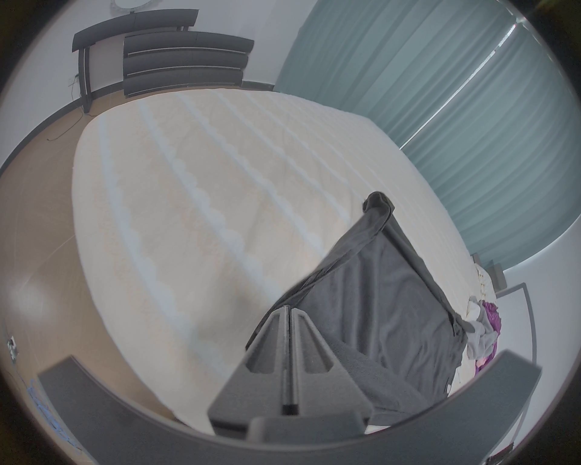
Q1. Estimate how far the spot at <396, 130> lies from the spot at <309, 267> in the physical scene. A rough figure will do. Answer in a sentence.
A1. The direct distance between the spot at <309, 267> and the spot at <396, 130> works out to 160 cm.

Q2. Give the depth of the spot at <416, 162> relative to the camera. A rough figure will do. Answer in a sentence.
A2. The estimated depth of the spot at <416, 162> from the camera is 108 cm.

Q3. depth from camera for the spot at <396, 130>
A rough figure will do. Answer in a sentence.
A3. The picture puts the spot at <396, 130> at a depth of 107 cm.

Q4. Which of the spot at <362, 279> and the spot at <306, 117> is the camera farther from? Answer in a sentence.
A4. As for the spot at <362, 279> and the spot at <306, 117>, the farther away is the spot at <306, 117>.

